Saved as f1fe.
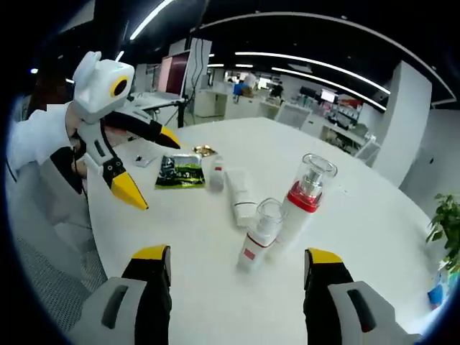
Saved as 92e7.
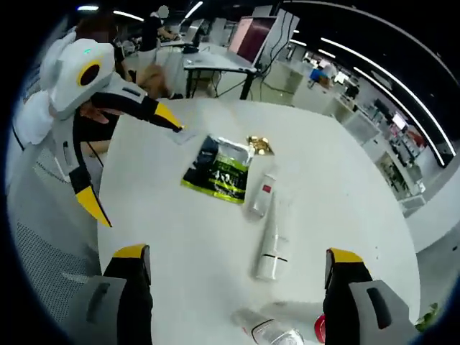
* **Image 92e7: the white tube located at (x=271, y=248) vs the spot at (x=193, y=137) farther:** the spot at (x=193, y=137)
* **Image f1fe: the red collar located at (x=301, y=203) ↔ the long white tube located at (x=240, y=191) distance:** 16.7 cm
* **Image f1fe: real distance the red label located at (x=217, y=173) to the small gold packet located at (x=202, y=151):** 16.8 cm
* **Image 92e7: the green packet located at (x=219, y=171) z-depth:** 29.5 cm
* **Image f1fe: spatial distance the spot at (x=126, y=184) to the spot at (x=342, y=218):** 43.6 cm
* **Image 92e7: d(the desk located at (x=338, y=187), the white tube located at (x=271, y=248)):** 31.6 cm
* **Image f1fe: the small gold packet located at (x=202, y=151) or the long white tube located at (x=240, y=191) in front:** the long white tube
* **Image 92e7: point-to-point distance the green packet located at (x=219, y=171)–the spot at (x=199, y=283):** 20.3 cm
